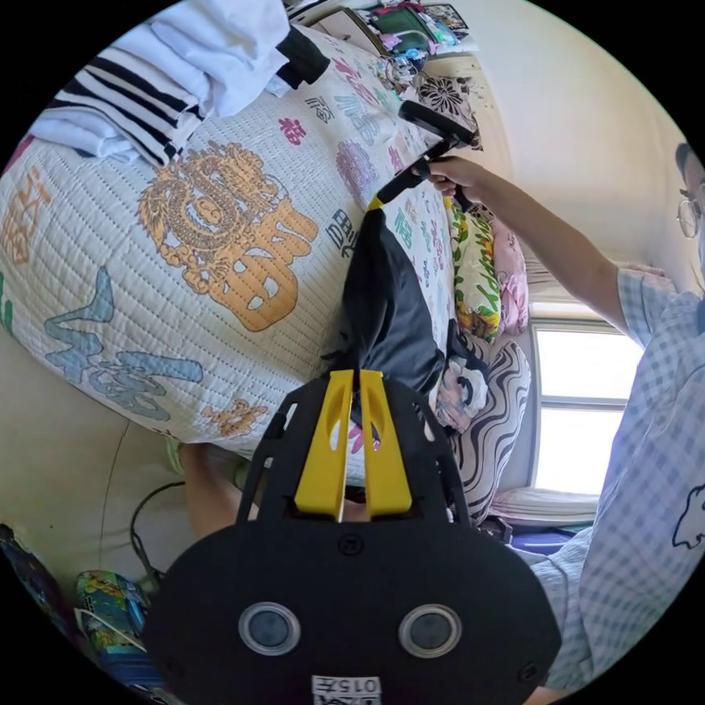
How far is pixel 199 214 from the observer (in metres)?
0.148

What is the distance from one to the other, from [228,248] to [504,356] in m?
1.431

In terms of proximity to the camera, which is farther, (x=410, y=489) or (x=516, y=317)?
(x=516, y=317)

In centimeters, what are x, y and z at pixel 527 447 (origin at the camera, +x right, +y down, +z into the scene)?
(121.3, 63.3, 118.4)

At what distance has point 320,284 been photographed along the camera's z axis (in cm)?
28.3

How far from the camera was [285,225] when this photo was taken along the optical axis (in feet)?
0.773

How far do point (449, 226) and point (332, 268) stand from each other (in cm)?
135.6

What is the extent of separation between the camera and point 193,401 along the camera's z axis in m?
0.175

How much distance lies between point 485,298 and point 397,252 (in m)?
1.092

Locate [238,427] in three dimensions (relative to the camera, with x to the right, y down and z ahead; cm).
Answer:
(-12.1, 7.7, 21.2)

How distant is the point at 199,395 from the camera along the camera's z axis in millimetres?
176

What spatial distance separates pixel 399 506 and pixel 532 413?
1.828m

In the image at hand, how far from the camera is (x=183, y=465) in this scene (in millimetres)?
435

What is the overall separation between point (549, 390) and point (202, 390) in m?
2.190

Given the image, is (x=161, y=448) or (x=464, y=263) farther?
(x=464, y=263)

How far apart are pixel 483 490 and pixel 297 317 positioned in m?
0.948

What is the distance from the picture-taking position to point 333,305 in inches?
12.01

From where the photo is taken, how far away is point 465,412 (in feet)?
2.868

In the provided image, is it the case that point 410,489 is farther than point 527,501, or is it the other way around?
point 527,501

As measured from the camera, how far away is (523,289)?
1351mm

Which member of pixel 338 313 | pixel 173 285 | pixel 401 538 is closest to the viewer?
pixel 401 538

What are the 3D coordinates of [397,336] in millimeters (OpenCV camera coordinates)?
(92, -33, 461)

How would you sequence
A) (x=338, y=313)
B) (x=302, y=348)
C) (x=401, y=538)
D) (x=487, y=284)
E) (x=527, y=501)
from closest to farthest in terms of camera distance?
1. (x=401, y=538)
2. (x=302, y=348)
3. (x=338, y=313)
4. (x=527, y=501)
5. (x=487, y=284)
